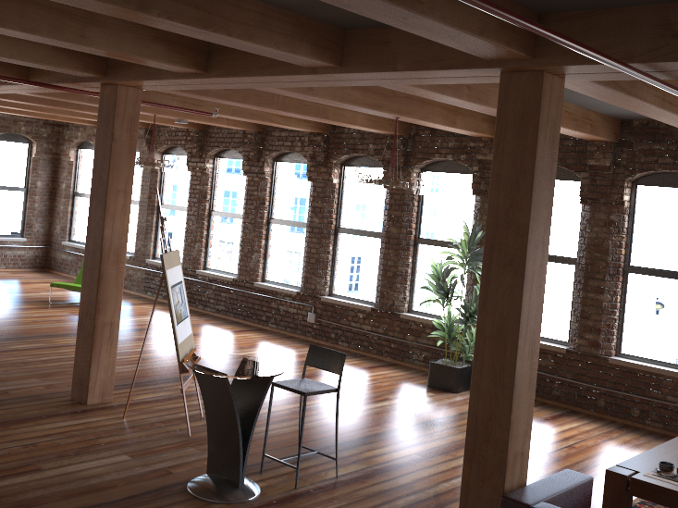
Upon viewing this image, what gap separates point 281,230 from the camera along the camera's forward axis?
13142 mm

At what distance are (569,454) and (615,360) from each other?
190 centimetres

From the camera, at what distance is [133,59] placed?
6.21 metres

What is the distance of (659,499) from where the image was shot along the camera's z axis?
18.1 feet

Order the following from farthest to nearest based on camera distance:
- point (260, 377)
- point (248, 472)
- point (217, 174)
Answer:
point (217, 174)
point (248, 472)
point (260, 377)

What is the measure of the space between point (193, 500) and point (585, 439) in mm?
4401

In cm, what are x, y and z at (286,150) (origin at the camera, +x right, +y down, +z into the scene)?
(-83, -163, 1279)

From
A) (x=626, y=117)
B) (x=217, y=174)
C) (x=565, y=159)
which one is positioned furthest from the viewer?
(x=217, y=174)

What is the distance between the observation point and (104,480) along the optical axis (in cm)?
606

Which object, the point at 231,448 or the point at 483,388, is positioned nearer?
the point at 483,388

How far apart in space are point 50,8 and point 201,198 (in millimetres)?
8766

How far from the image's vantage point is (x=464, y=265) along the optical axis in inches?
388

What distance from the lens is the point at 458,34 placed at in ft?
13.8

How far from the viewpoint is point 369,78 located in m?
5.78

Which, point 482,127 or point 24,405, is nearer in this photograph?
point 24,405

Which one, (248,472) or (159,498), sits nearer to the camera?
(159,498)

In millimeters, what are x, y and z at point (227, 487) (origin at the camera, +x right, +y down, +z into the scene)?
(-803, 1660, 5984)

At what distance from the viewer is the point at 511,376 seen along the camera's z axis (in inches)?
195

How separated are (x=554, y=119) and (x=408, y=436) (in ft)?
13.1

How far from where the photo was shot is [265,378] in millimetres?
6149

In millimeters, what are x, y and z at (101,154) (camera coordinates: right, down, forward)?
(-2296, -954, 7801)

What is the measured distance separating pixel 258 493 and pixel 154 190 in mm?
9946

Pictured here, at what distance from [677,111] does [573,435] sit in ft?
12.1
